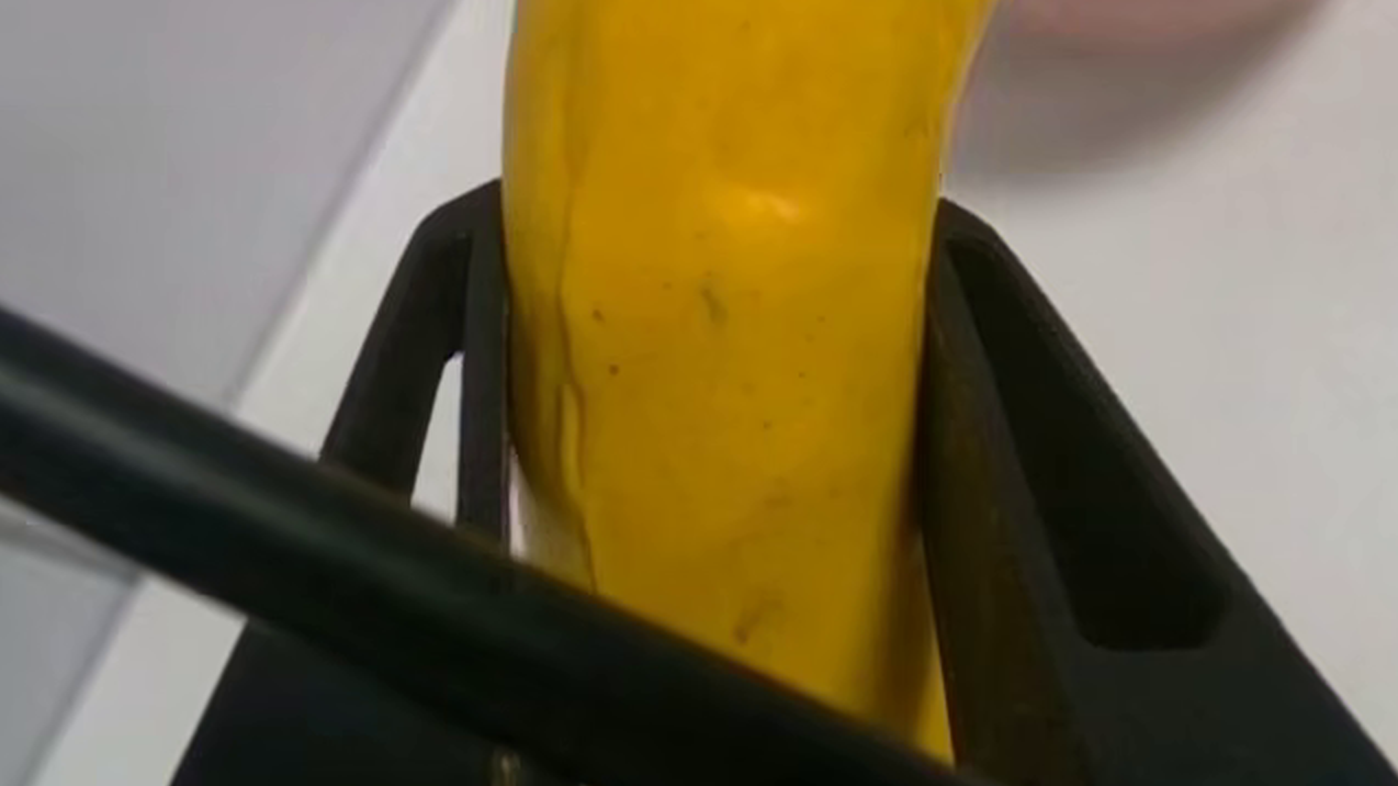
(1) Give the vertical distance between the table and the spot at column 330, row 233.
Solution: 0 millimeters
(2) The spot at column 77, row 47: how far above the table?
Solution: 108 millimeters
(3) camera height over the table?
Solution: 341 millimeters
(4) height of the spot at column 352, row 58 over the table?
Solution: 22 millimeters
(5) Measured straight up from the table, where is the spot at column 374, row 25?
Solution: 21 millimeters
